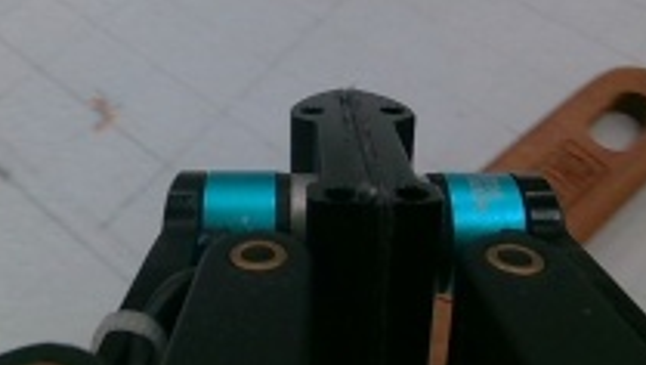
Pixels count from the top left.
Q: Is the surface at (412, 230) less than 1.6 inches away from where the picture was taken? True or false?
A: false
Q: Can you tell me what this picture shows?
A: A black gripper with shiny teal cylindrical parts is seen above a pale surface with faint lines, with a brown handle-like object with a hole in its end lying behind it on the right.
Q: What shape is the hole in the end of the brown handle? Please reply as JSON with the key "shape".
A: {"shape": "round"}
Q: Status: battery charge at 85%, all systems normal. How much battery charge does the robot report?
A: The robot reports a battery charge of 85%.
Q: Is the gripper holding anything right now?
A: No, the gripper doesn't appear to be holding anything.
